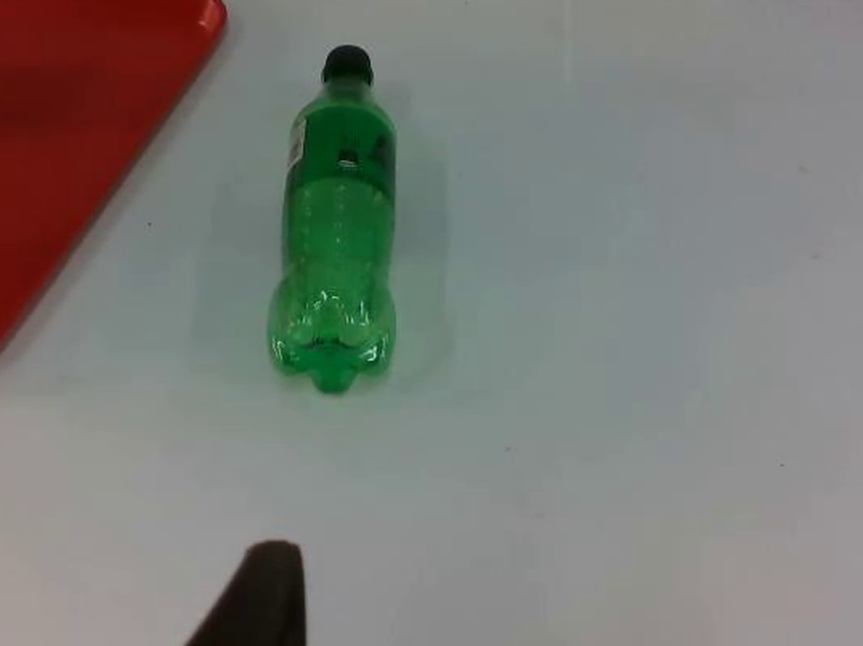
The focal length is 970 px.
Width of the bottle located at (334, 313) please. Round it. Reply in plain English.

From the image, the width of the bottle located at (334, 313) is estimated at 6 cm.

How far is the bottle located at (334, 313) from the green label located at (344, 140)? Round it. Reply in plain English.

The direct distance between the bottle located at (334, 313) and the green label located at (344, 140) works out to 11 cm.

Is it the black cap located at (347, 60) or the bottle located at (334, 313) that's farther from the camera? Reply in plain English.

Ranking the black cap located at (347, 60) and the bottle located at (334, 313) by depth, the farther comes out as the black cap.

